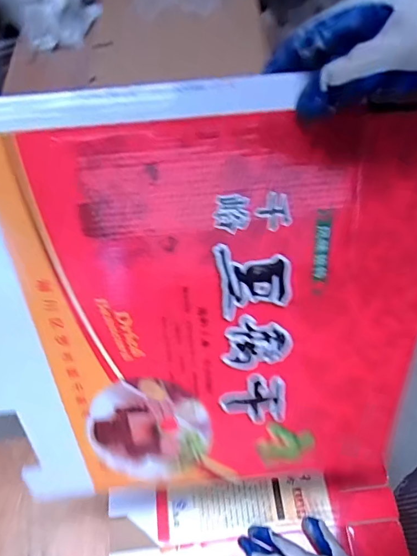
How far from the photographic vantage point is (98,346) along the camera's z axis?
1.205ft

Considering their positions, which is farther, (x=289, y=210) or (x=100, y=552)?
(x=100, y=552)

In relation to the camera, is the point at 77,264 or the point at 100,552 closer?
the point at 77,264

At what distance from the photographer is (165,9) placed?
1373 millimetres

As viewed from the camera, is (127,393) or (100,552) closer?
(127,393)

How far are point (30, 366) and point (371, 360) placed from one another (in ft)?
1.05

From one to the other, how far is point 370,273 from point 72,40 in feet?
4.15

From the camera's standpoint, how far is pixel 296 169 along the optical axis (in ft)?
1.07

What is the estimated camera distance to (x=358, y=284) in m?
0.36

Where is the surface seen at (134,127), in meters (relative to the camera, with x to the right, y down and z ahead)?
(-0.049, -0.089, 0.315)

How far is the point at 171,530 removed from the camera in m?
0.52

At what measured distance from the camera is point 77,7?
4.545 feet

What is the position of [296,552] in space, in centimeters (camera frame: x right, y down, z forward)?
(11.7, 35.9, 46.1)

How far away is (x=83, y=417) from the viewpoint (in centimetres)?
39.2

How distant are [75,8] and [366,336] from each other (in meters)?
1.32

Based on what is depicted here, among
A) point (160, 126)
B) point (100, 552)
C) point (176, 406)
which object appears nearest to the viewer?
point (160, 126)

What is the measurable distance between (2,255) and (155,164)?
13.6 centimetres

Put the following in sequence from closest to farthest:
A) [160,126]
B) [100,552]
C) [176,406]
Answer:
1. [160,126]
2. [176,406]
3. [100,552]

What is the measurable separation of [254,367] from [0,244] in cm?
23.0

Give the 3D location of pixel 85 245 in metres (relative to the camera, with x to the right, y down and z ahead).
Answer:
(-0.094, -0.017, 0.337)

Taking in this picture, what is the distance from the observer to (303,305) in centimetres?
36.1

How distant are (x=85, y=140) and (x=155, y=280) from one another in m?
0.10

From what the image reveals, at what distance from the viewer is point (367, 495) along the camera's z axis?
0.54 m
